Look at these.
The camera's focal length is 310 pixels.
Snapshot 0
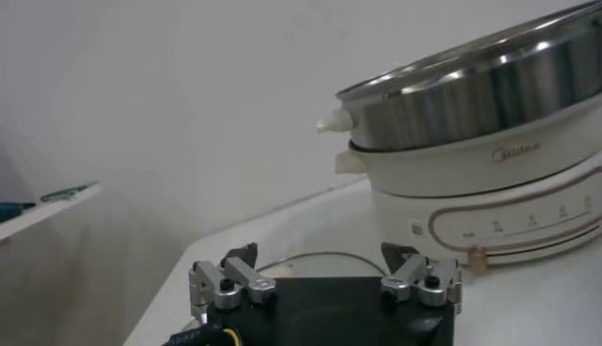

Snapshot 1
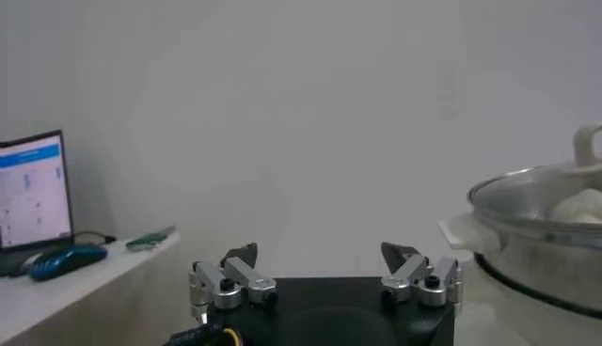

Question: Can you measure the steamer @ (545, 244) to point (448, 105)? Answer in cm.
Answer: 40.7cm

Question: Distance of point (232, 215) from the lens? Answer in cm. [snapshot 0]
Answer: 74.7cm

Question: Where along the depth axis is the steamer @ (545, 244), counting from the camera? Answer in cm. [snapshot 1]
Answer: 25.6cm

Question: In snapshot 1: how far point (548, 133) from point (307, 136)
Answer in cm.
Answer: 46.3cm

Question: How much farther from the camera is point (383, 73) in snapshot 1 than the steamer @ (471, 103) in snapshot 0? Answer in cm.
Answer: 35.2cm

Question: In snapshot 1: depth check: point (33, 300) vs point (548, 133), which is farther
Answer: point (548, 133)

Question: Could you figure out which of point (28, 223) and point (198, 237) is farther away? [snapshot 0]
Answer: point (198, 237)

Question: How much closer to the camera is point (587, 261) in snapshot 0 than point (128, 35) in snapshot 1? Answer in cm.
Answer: 40.9cm

